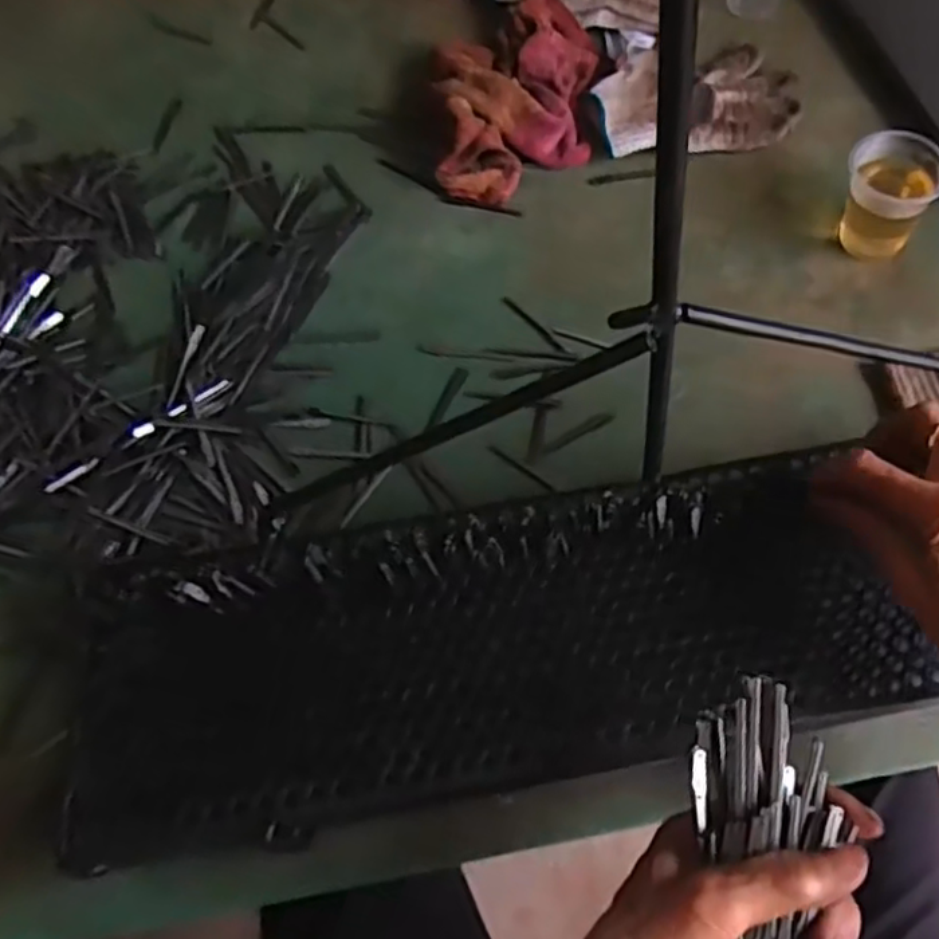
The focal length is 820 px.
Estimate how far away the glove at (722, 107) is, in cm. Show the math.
Endpoints: (590, 91), (796, 81)
Physical size ≈ 17.0 cm
Apparent size = √((796 - 590)² + (91 - 81)²) = 206 px
Distance from the camera = focal length · physical size / apparent size = 820 · 17.0 / 206 = 67.7 cm
